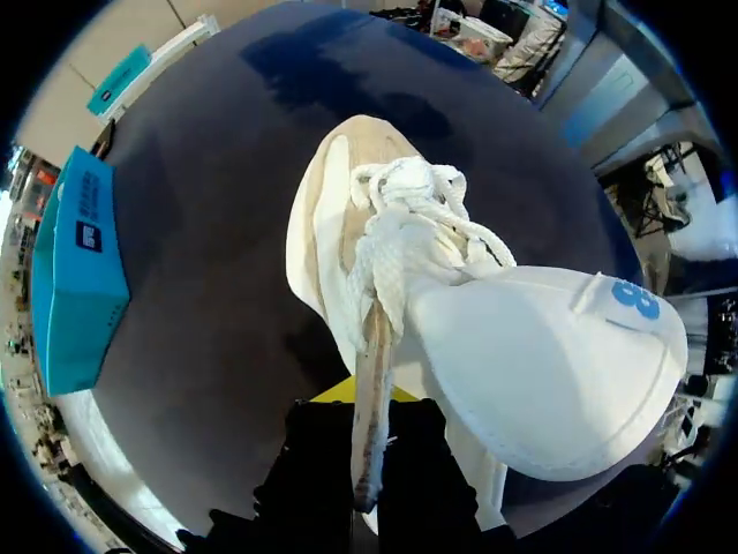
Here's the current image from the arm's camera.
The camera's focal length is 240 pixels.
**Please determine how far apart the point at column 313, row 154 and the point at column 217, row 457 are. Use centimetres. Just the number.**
37.7

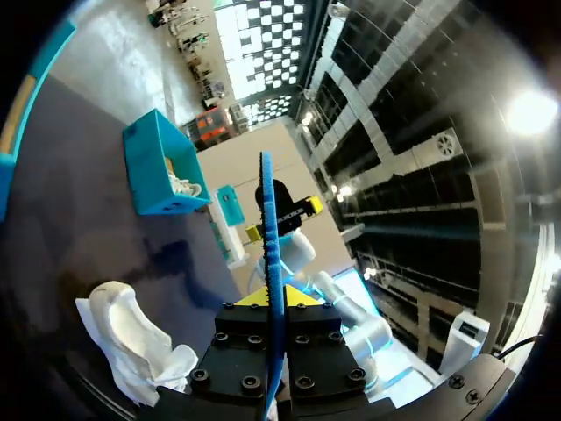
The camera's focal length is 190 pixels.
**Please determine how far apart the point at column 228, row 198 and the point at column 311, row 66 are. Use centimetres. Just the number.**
687.8

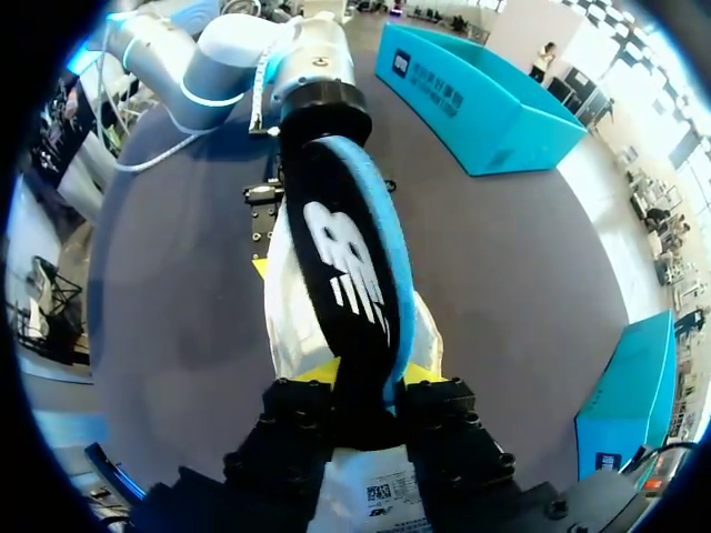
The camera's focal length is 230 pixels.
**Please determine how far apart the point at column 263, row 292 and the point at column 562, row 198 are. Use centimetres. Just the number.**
54.6

